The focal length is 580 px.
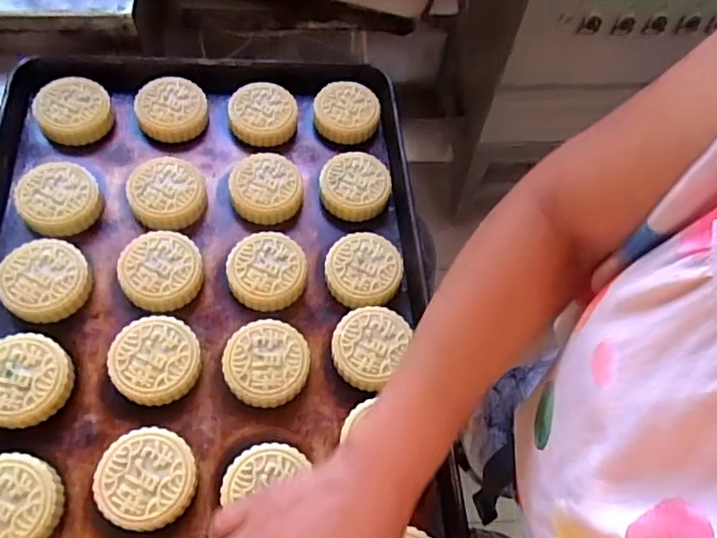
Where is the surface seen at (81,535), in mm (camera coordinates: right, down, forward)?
(-206, 198, 434)

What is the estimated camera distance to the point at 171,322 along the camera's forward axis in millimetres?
496

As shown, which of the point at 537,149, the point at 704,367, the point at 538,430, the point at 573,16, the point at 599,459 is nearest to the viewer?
the point at 704,367

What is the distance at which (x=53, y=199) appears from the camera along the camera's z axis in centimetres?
53.3

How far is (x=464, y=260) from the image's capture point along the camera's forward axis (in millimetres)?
374

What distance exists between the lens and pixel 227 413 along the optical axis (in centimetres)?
49.0

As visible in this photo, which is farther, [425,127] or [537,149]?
[425,127]

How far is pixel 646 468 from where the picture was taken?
0.841 feet

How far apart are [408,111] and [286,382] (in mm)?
1221

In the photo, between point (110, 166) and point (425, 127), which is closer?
point (110, 166)

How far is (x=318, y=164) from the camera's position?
24.33 inches

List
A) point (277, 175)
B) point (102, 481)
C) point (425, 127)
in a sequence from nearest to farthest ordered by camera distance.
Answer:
point (102, 481) < point (277, 175) < point (425, 127)

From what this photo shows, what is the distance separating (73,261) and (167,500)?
8.75 inches

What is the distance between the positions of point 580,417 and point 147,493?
1.027 feet

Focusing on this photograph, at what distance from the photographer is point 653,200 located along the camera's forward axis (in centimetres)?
27.8

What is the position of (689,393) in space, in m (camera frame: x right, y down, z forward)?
(0.137, 0.052, 0.240)

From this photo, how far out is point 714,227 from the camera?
9.21 inches

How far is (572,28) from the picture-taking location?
1.02 meters

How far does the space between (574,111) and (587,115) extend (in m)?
0.03

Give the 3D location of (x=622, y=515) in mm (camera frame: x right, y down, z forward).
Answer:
(120, 112, 264)

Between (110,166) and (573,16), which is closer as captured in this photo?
(110,166)

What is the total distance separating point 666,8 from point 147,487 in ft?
3.53

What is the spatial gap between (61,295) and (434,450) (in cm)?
34.1
